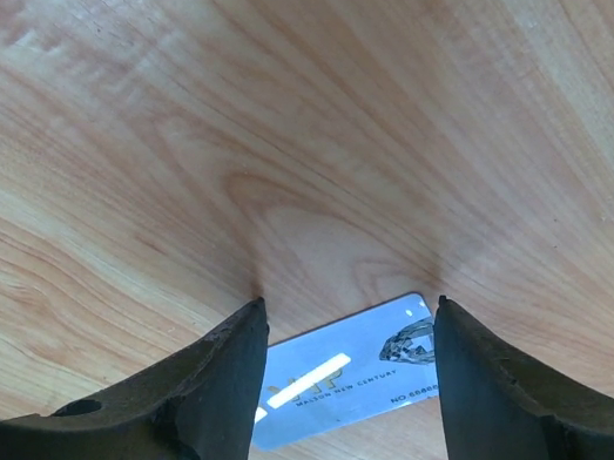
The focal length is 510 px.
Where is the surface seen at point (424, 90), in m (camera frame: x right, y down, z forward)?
(0.025, -0.030, 0.108)

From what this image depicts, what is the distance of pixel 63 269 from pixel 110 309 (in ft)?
0.06

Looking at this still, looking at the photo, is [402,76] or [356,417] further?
[356,417]

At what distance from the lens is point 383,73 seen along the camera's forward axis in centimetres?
10.6

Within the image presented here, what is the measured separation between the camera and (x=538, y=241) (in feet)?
0.44

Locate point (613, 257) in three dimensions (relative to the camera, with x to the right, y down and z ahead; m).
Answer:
(0.088, 0.008, 0.137)

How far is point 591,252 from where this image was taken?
0.14 metres

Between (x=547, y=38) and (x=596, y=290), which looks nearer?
(x=547, y=38)

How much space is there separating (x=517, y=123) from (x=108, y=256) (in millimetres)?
106

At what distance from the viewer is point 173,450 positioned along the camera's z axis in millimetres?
71

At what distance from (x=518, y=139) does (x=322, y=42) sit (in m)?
0.05

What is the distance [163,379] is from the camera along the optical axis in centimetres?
8.8

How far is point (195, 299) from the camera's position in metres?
0.15

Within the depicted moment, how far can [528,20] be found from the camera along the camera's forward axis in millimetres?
99

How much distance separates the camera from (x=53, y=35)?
0.10 metres

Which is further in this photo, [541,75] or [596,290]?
[596,290]

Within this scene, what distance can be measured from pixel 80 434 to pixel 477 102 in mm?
97

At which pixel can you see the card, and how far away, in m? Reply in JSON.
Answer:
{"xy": [346, 369], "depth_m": 0.166}
